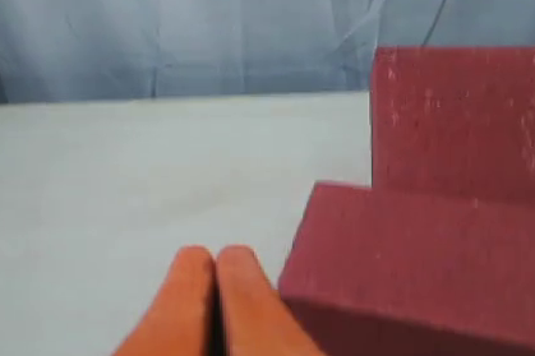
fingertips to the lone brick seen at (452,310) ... right: 12.3 centimetres, down: 12.9 centimetres, forward: 17.0 centimetres
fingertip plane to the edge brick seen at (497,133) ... 31.1 centimetres
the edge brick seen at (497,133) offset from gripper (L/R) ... right: 20.0 centimetres
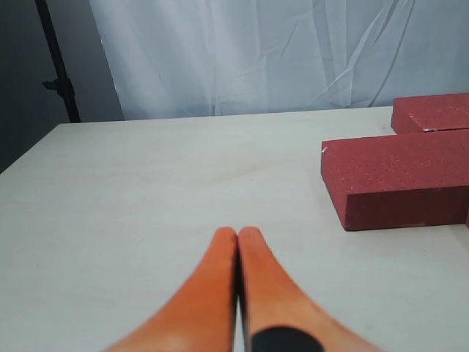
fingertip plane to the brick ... 24.9 centimetres
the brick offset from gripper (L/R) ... right: 17.2 centimetres
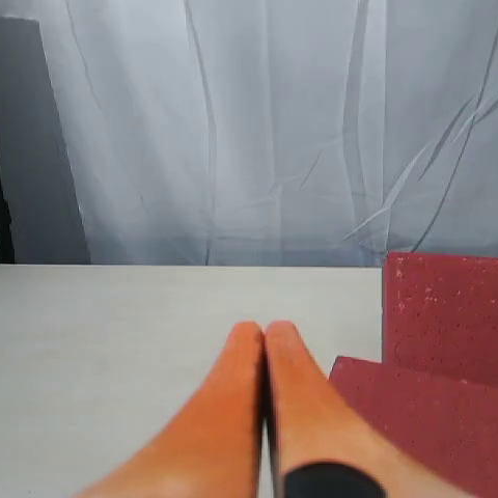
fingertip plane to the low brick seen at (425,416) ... 20.4 centimetres
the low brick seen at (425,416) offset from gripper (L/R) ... right: 12.1 centimetres
